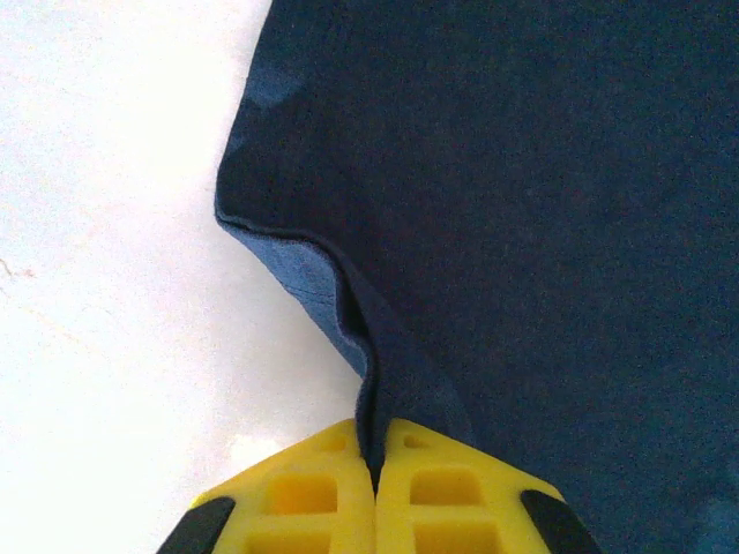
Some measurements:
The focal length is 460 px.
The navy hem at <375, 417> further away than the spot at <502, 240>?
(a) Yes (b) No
(b) No
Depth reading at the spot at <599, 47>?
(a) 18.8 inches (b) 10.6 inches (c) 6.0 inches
(c) 6.0 inches
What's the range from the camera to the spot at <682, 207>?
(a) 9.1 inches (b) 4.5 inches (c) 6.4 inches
(c) 6.4 inches
